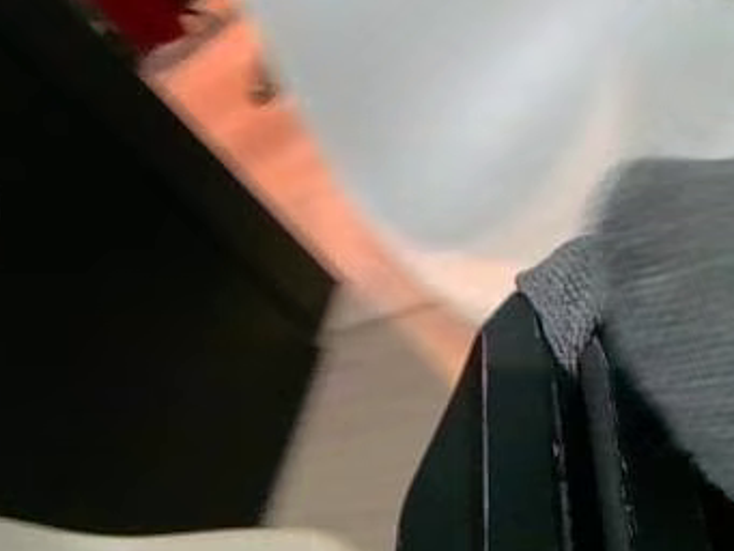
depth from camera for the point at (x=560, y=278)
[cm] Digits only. 8.3
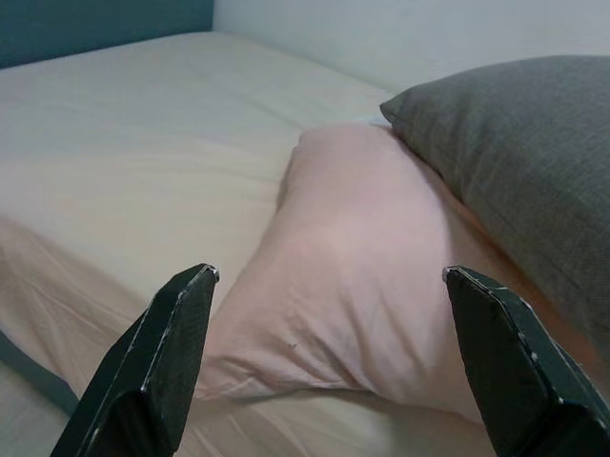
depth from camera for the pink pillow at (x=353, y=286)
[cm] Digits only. 27.5
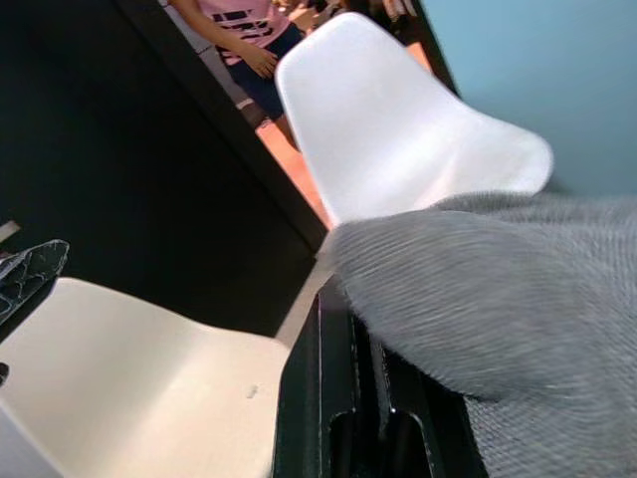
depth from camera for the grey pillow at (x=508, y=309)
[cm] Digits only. 5.9
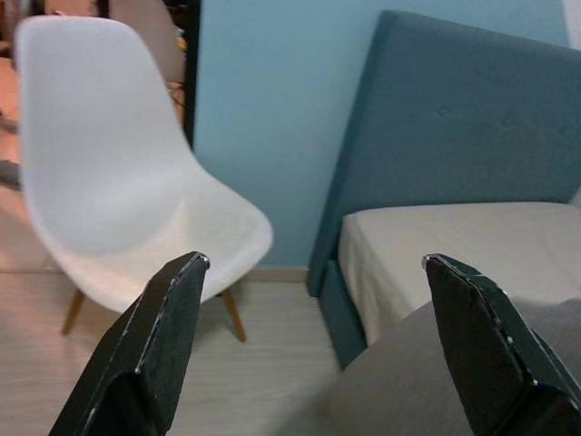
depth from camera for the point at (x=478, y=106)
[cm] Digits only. 94.7
